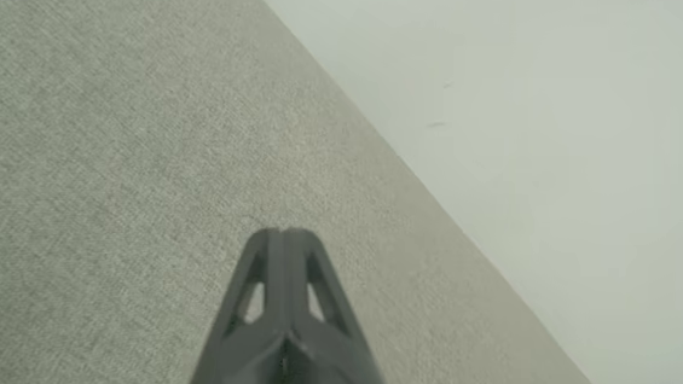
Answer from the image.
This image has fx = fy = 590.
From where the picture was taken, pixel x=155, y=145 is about 8.8 inches away.
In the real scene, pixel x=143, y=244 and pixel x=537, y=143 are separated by 23.4 inches, point to point.
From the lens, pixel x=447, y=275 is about 16.2 inches away.
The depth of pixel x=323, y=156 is 13.5 inches.
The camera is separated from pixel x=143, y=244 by 7.7 inches.
